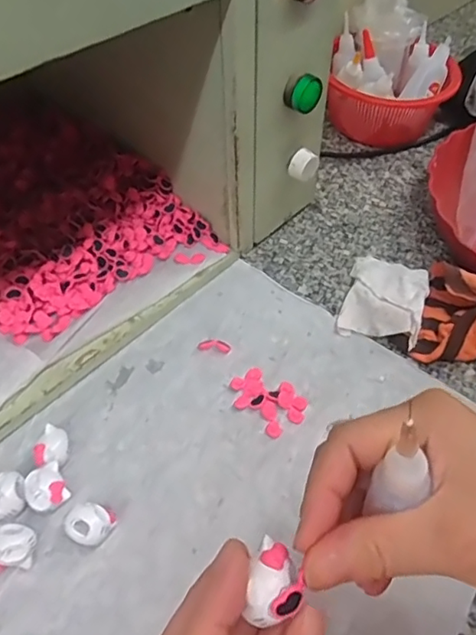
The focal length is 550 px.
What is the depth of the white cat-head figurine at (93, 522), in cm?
32.2
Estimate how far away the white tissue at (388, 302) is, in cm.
45.0
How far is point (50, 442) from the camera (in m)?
0.340
